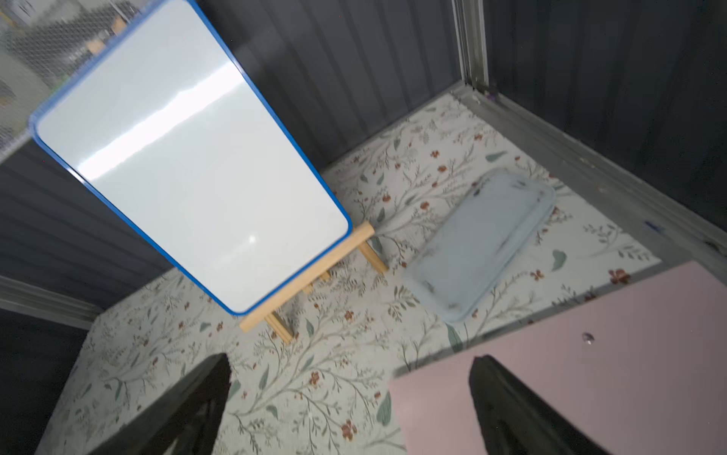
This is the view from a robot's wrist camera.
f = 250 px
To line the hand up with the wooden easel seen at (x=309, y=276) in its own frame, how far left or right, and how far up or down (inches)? left by 2.3 in, down by 4.7 in
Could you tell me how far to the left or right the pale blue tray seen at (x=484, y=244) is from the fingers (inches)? right by 6.2 in
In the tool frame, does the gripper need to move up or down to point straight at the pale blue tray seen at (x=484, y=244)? down
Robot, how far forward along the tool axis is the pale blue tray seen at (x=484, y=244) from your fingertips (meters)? 0.204 m
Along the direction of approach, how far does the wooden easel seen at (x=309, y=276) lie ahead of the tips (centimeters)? 20.8 cm
